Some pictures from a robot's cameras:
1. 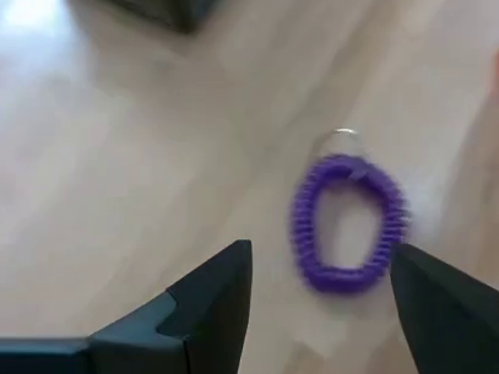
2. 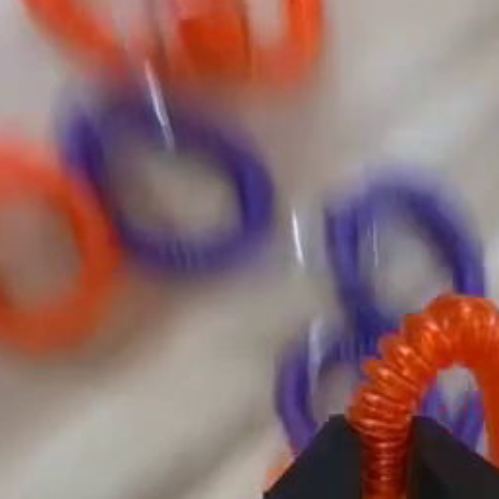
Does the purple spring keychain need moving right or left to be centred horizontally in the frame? Right
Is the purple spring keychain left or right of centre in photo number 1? Right
